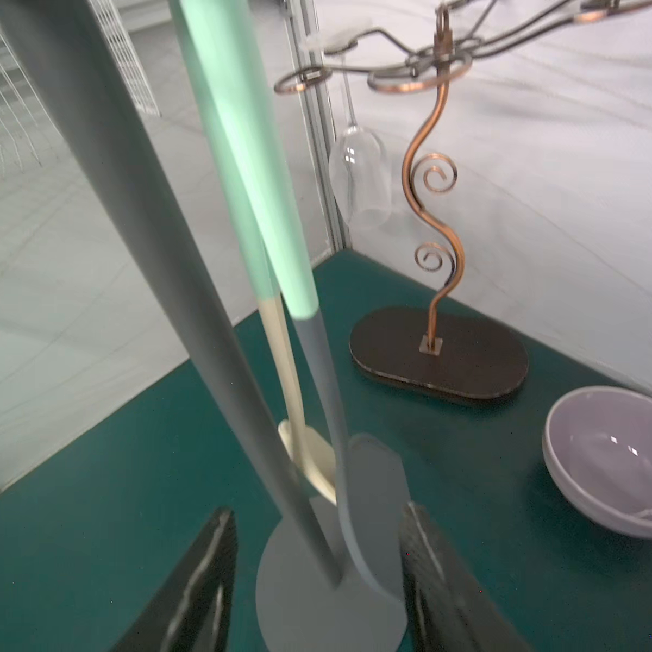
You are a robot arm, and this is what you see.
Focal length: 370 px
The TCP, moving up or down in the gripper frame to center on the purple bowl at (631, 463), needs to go 18 cm down.
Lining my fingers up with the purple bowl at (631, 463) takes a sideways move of 29 cm right.
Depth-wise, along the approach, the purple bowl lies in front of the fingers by 19 cm.
